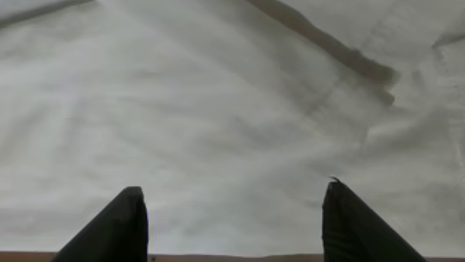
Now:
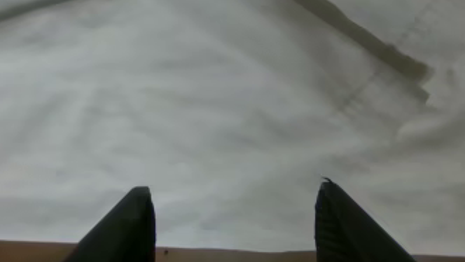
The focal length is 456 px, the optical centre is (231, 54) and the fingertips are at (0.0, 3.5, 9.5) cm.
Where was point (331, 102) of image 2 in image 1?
[299, 108]
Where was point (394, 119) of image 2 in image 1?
[360, 124]
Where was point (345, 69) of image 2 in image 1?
[311, 75]
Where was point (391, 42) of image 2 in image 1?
[355, 47]
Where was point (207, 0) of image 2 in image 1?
[175, 10]
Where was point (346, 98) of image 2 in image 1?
[313, 104]
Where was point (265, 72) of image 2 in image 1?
[236, 79]
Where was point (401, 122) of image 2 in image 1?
[367, 126]
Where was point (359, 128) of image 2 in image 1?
[327, 132]
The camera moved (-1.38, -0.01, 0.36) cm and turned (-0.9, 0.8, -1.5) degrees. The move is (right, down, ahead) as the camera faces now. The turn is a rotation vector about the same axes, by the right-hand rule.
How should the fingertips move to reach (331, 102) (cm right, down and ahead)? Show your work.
In image 1: (299, 108)
Lens distortion: small
Without the rotation = (299, 108) rotated by (0.9, -0.8, 1.5) degrees = (291, 102)
Shift in x = 291 − 331 = -40 px
Pixels from centre = 291 − 231 = 60 px
Depth = (focal length × move right − pixels from centre × move ahead) ÷ shift = (456 × (-1.38) − 60 × 0.36) ÷ (-40) = (-629.28 − 21.6) ÷ (-40) = -650.88 ÷ (-40) = 16.3 cm
Right of the camera = (x − centre x) × depth ÷ focal length = (331 − 231) × 16.3 ÷ 456 = 3.6 cm
Down from the camera = (y − centre y) × depth ÷ focal length = (102 − 54) × 16.3 ÷ 456 = 1.7 cm
Offset = (right, down, depth) − fingertips = (3.6, 1.7, 16.3) − (0.0, 3.5, 9.5) = (3.6, -1.8, 6.8) cm
Would the fingertips close on that exact spot? no
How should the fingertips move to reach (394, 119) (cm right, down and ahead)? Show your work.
In image 1: (360, 124)
Lens distortion: small
Without the rotation = (360, 124) rotated by (0.9, -0.8, 1.5) degrees = (351, 120)
Shift in x = 351 − 394 = -43 px
Pixels from centre = 351 − 231 = 120 px
Depth = (focal length × move right − pixels from centre × move ahead) ÷ shift = (456 × (-1.38) − 120 × 0.36) ÷ (-43) = (-629.28 − 43.2) ÷ (-43) = -672.48 ÷ (-43) = 15.6 cm
Right of the camera = (x − centre x) × depth ÷ focal length = (394 − 231) × 15.6 ÷ 456 = 5.6 cm
Down from the camera = (y − centre y) × depth ÷ focal length = (119 − 54) × 15.6 ÷ 456 = 2.2 cm
Offset = (right, down, depth) − fingertips = (5.6, 2.2, 15.6) − (0.0, 3.5, 9.5) = (5.6, -1.3, 6.1) cm
Would the fingertips close on that exact spot? no
